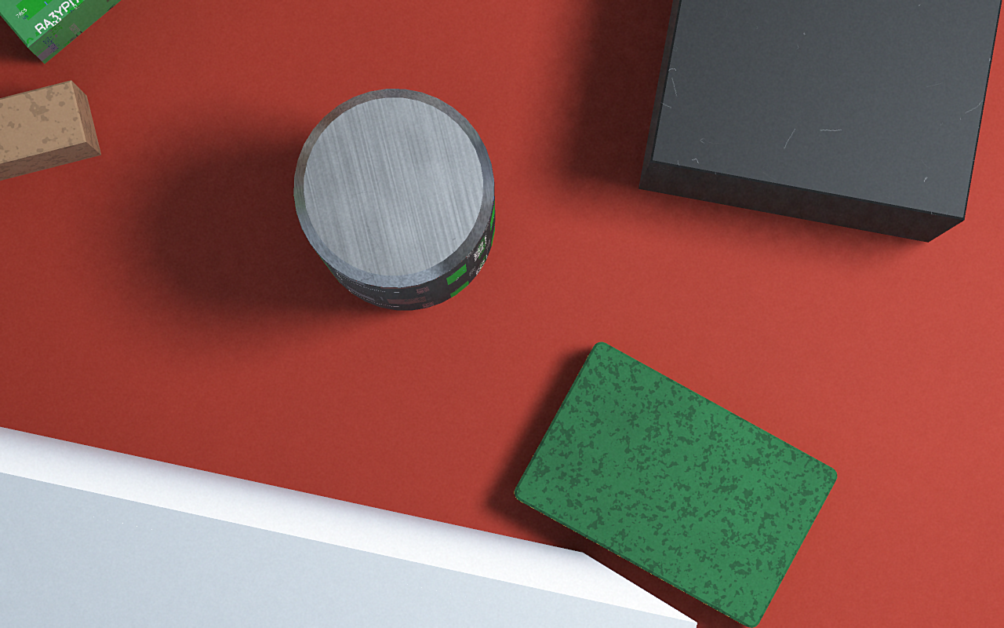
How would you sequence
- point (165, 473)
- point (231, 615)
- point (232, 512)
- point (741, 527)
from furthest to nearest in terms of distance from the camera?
point (741, 527)
point (165, 473)
point (232, 512)
point (231, 615)

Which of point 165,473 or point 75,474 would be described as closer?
point 75,474

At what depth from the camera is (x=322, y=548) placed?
0.393 meters

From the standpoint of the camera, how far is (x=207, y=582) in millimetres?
392

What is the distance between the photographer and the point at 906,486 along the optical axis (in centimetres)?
95.7

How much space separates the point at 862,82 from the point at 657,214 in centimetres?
11.4

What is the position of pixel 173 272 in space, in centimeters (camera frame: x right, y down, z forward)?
(-13.6, -1.7, 96.4)

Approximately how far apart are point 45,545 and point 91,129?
1.911 ft

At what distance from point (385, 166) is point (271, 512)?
0.354 metres

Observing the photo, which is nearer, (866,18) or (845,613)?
(866,18)

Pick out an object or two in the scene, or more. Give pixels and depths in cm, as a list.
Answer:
- can [397,198]: 85.6 cm

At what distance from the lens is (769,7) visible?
89.5cm

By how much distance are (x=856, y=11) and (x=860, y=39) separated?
1.1 cm

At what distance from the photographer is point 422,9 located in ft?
3.192

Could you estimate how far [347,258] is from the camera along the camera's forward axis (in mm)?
854

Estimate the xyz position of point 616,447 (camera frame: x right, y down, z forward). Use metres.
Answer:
(0.046, 0.054, 0.934)

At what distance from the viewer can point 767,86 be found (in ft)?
2.927

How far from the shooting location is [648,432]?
0.934 m
